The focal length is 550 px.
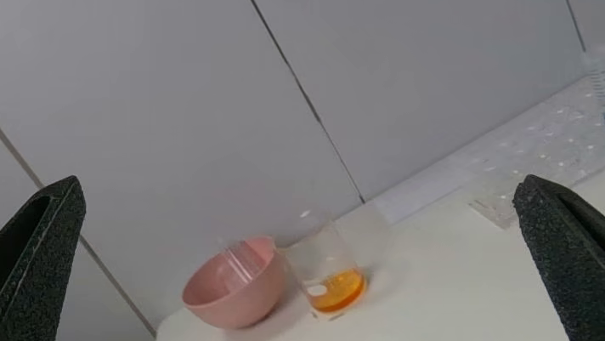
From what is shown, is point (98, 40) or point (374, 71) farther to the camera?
point (374, 71)

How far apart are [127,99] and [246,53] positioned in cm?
18.1

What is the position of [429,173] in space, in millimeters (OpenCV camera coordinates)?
(183, 5, 818)

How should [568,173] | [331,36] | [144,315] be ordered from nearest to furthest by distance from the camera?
[568,173] → [331,36] → [144,315]

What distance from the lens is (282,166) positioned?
84.0cm

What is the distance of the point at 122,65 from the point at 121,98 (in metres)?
0.046

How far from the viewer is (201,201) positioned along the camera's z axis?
83.2 centimetres

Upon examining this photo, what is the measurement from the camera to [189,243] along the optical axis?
850mm

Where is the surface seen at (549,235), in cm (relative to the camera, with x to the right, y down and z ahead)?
(4.9, 1.3, 11.2)

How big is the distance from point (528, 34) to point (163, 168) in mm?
568

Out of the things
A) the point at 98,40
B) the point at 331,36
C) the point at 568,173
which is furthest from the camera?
the point at 331,36

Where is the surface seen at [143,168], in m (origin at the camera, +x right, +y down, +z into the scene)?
(-0.237, -0.002, 0.798)

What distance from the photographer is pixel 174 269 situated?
2.818ft

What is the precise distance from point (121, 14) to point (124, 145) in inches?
7.14

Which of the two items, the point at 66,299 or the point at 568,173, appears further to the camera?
the point at 66,299

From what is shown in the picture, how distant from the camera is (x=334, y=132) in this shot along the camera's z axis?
0.840m

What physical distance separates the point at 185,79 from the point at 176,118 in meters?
0.058

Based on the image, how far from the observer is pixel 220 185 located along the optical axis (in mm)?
830

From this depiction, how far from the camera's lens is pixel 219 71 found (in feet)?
2.554

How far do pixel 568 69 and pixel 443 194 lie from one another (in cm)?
30.1

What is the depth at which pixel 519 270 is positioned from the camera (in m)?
0.556

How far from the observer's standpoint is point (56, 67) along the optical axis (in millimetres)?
735
